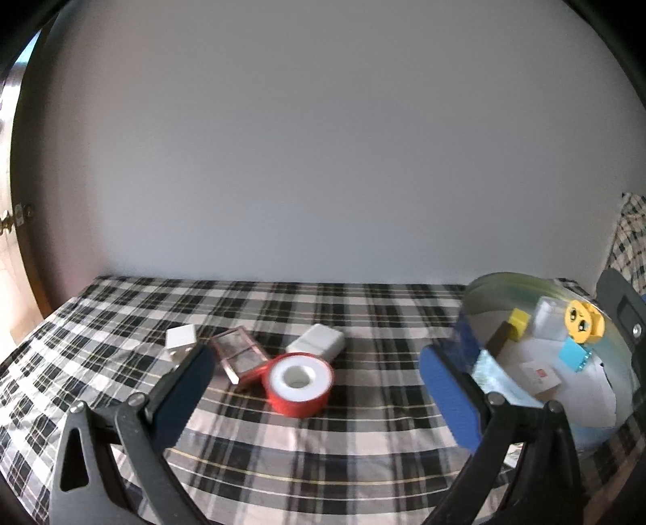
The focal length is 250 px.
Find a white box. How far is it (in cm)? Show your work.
Position in the image: (324, 341)
Endpoints: (299, 337), (343, 347)
Apparent size = √((343 − 299)² + (347 − 337)²) = 45 px
True size ≈ 4.3 cm
Distance from the camera = focal length × true size / apparent size = 250 × 4.3 / 45 = 23.9 cm
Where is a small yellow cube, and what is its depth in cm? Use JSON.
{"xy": [519, 320], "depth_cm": 21.6}
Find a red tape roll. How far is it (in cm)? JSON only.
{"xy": [313, 369], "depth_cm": 19.3}
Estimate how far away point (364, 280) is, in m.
0.383
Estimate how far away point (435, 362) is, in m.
0.094
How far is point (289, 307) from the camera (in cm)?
32.1
